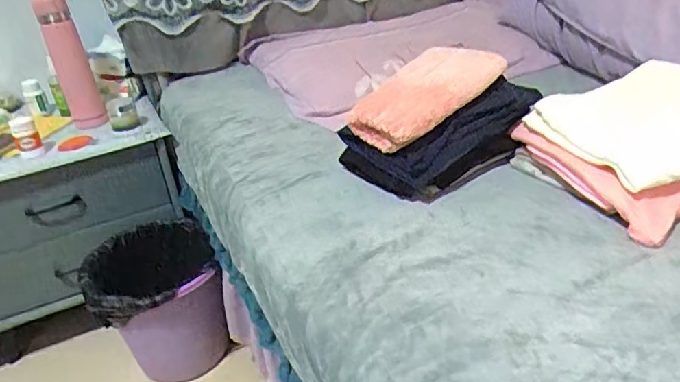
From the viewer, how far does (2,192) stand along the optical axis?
1.035 metres

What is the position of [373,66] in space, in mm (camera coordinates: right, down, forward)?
(82, -307, 1310)

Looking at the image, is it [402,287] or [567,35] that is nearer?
[402,287]

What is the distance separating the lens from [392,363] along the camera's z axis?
52.6 cm

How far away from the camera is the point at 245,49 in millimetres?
1269

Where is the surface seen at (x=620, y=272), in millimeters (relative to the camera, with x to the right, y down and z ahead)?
(324, 94, 612)

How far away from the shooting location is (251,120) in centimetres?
104.6

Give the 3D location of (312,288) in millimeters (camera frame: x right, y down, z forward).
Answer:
(-32, 117, 639)

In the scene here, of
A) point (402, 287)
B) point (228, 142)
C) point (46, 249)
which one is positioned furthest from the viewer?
point (46, 249)

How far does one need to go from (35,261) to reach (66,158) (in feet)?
0.814

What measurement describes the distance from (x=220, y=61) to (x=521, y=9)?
29.46 inches

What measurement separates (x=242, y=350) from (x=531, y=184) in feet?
2.372

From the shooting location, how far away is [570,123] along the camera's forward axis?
0.770 meters

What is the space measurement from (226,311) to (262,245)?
419mm

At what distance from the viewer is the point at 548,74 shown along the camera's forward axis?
45.79 inches

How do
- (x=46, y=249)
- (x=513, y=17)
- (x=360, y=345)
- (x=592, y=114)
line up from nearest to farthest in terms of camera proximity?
(x=360, y=345) → (x=592, y=114) → (x=46, y=249) → (x=513, y=17)

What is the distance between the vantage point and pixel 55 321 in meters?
1.189

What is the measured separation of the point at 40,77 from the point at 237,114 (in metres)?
0.522

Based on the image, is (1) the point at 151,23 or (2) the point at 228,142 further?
(1) the point at 151,23

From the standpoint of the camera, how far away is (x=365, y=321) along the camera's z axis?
1.911ft

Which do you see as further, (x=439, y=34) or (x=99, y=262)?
(x=439, y=34)

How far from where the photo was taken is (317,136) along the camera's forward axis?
950mm

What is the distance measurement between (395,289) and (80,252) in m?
0.855
